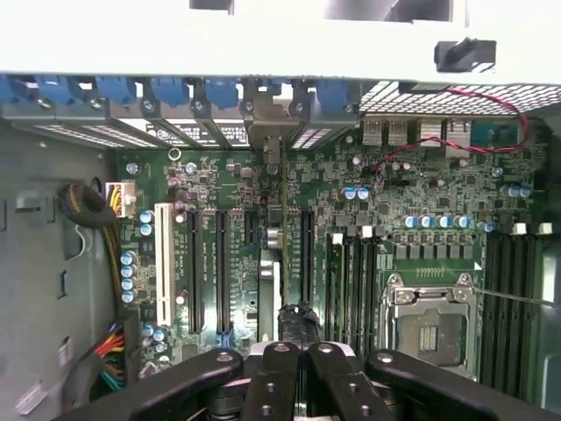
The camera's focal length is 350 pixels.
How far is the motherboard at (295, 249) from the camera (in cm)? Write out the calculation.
Physical size ≈ 27.5 cm
Opposite edges: (122, 249), (488, 251)
Size in the image = √((488 - 122)² + (251 - 249)²) = 366 px
Distance from the camera = focal length · physical size / size in the image = 350 · 27.5 / 366 = 26.3 cm
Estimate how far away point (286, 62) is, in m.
0.099
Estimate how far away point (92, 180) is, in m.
0.228
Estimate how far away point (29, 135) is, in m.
0.163
